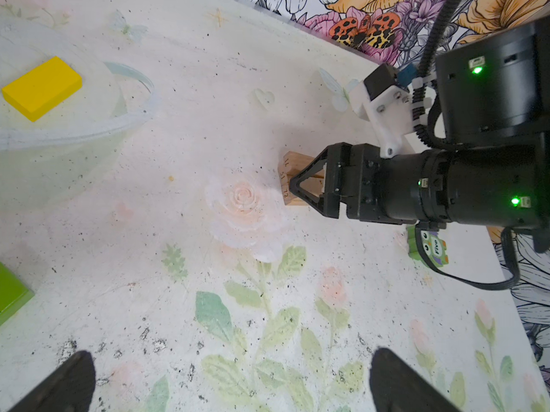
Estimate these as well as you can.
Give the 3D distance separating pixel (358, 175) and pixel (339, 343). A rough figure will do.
0.19 metres.
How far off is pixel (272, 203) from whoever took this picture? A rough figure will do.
0.36 metres.
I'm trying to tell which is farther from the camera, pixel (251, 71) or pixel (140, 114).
Pixel (251, 71).
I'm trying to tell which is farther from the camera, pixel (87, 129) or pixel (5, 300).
Pixel (87, 129).
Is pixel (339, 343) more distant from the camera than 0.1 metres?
Yes.
